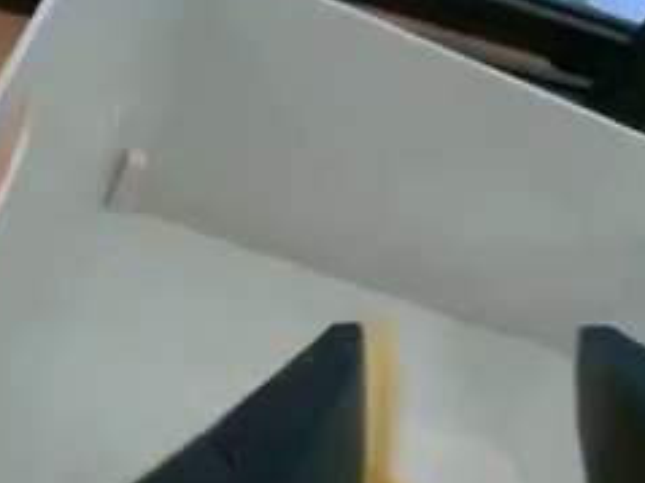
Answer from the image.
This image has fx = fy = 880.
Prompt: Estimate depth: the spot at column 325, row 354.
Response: 0.095 m

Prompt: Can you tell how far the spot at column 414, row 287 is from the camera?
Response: 0.253 m

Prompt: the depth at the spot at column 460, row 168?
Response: 0.220 m

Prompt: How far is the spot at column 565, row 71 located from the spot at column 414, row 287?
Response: 0.162 m

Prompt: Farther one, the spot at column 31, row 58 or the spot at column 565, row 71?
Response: the spot at column 565, row 71

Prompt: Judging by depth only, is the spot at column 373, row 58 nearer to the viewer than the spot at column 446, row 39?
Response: yes

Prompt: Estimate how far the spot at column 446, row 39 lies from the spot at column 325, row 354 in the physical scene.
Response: 0.274 m

